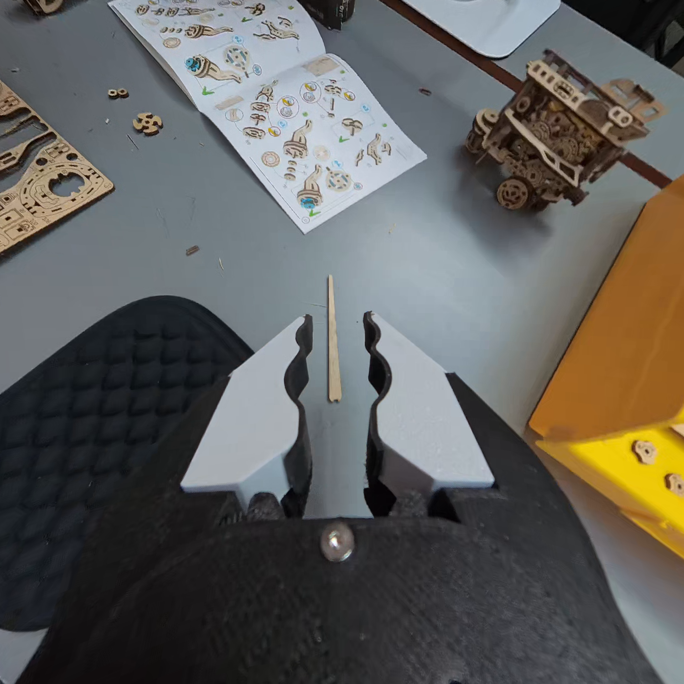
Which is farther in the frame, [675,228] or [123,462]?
[675,228]

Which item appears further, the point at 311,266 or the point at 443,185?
the point at 443,185

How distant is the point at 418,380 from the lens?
0.09 m

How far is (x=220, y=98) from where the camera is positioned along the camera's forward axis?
0.25 metres

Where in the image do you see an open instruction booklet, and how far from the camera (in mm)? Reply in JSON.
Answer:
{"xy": [277, 110], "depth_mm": 250}

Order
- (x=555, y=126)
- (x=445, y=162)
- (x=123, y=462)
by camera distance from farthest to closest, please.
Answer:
(x=445, y=162)
(x=555, y=126)
(x=123, y=462)

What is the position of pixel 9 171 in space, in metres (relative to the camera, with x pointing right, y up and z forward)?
(-0.253, 0.129, 0.218)

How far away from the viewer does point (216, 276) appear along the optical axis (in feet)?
0.70

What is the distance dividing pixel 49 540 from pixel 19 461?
1.79 inches

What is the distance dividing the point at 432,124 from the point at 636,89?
5.67 inches

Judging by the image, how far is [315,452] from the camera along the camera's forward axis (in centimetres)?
18.8

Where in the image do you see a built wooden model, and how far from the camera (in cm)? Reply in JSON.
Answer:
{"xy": [555, 136], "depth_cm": 20.2}

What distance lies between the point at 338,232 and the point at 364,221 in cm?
2.6

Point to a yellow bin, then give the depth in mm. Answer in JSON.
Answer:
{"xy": [610, 370], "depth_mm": 163}

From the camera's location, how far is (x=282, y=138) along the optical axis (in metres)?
0.24

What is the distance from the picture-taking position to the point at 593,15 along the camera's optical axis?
2.598 ft

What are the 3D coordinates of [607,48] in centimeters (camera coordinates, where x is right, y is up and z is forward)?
(30.6, 33.8, 33.1)

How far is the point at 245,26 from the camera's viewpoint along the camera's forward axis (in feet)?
0.85

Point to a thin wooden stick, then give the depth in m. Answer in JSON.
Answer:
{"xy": [332, 340], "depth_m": 0.209}

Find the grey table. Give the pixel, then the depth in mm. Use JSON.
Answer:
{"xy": [425, 278], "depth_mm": 231}

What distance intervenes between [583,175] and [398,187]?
13.2 cm

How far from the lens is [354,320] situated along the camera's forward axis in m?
0.22
